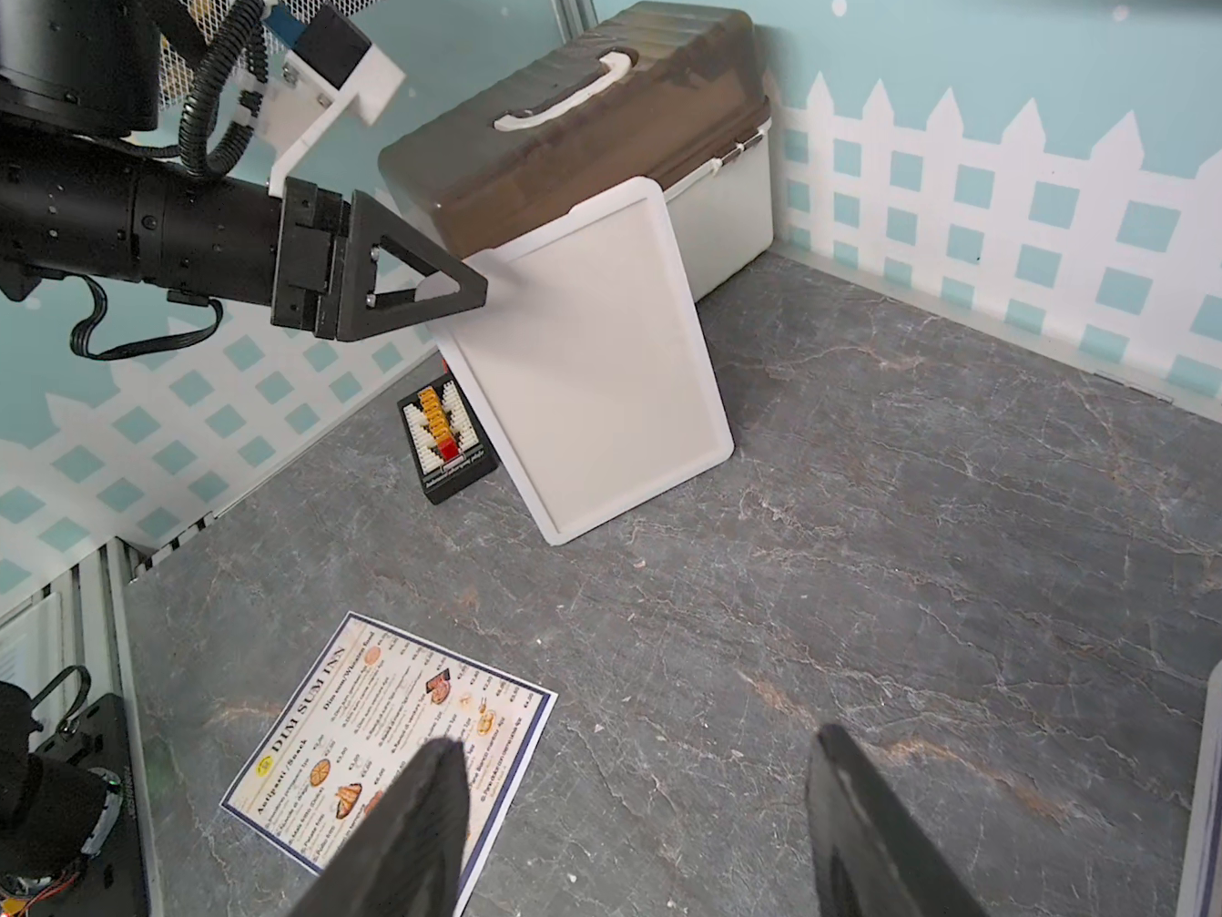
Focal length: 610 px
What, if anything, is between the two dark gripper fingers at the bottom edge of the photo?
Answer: There is no object held between them, only the grey surface below.
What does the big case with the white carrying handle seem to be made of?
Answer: It seems to be made of plastic.
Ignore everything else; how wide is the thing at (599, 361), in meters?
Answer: 0.164 m.
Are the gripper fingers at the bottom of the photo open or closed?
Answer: They are open, with a wide gap between them.
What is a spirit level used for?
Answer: It is used to check whether a surface is perfectly horizontal or vertical.
